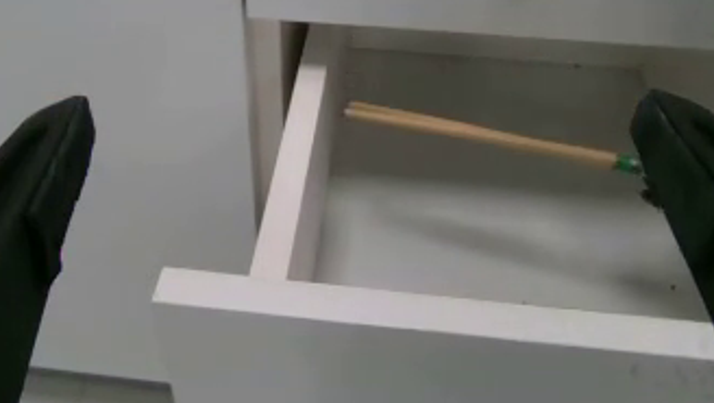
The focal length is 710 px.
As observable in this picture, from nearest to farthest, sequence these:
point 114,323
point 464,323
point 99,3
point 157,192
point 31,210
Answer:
point 31,210, point 464,323, point 99,3, point 157,192, point 114,323

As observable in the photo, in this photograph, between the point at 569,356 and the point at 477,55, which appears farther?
the point at 477,55

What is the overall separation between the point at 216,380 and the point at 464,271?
244 mm

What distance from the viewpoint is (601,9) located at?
0.397m

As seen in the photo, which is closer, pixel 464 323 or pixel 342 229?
pixel 464 323

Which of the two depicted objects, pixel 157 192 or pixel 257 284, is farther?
pixel 157 192

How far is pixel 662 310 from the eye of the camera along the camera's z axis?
19.50 inches

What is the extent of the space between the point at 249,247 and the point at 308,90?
162 millimetres

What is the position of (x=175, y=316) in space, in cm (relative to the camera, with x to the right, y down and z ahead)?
(-7.2, 4.6, 28.2)

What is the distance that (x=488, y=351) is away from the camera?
0.280 metres

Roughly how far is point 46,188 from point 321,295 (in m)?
0.184

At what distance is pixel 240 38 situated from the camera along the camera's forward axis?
1.374 ft

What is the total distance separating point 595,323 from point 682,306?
0.839 ft

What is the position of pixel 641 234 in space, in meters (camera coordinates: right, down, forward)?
(0.210, 0.024, 0.540)

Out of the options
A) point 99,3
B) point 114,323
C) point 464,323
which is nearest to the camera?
point 464,323

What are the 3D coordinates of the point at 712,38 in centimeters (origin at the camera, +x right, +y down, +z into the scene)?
(20.0, -9.2, 40.6)

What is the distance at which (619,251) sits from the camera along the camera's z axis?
528 millimetres

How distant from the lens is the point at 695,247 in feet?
0.374

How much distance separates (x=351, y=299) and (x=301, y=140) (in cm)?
13.8

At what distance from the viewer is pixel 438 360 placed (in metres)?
0.286

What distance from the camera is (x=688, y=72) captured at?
1.947 feet

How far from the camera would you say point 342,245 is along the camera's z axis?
51.7 centimetres

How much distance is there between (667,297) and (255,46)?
1.069ft
